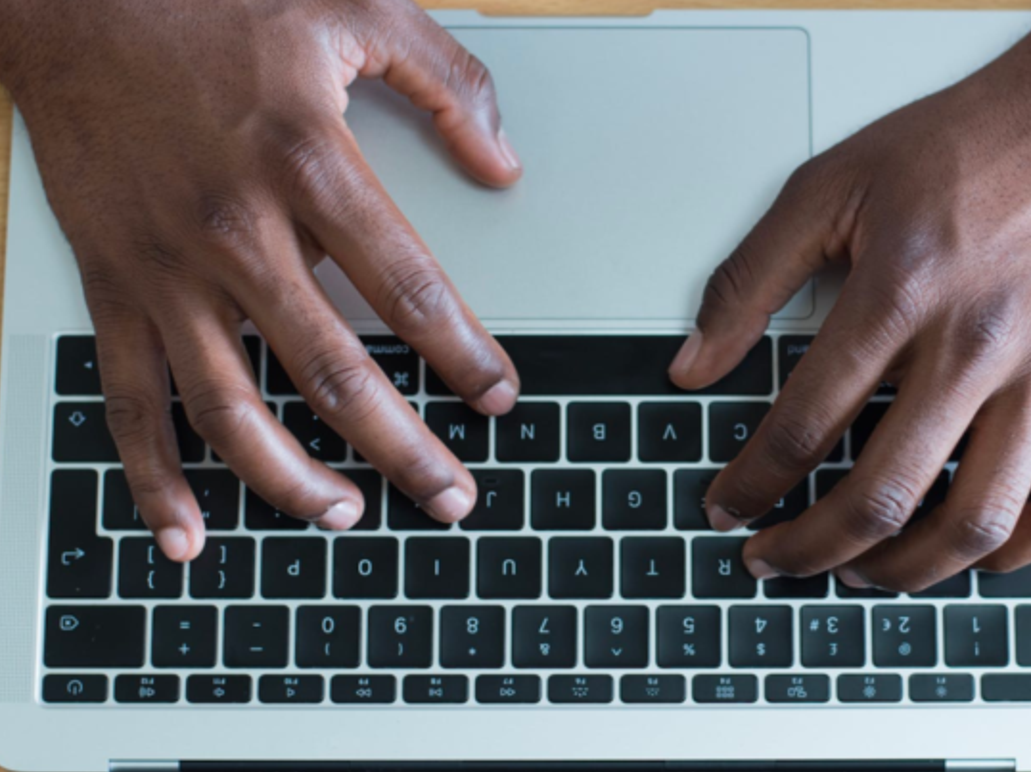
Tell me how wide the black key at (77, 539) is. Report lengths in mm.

16 millimetres

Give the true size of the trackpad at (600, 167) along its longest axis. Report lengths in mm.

135 millimetres

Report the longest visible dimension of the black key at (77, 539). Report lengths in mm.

33 millimetres

